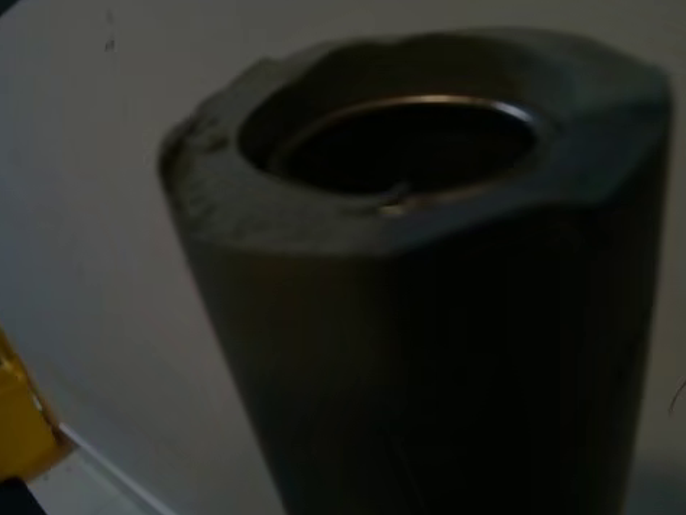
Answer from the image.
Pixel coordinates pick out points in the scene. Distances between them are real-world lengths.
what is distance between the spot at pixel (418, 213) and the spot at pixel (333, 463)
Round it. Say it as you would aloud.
three centimetres
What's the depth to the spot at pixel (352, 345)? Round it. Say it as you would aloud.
six centimetres
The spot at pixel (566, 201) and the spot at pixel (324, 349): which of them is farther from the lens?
the spot at pixel (566, 201)
